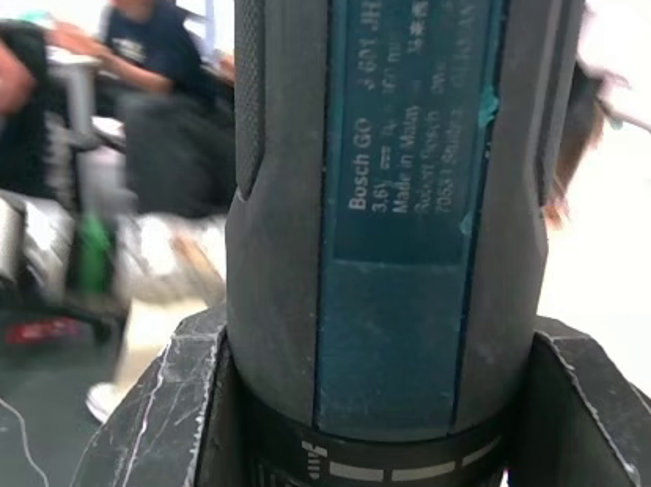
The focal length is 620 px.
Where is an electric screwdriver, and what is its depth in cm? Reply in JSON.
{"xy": [409, 8], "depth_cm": 5.5}
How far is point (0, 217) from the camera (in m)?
0.30
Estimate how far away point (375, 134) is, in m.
0.06
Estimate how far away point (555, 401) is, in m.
0.07
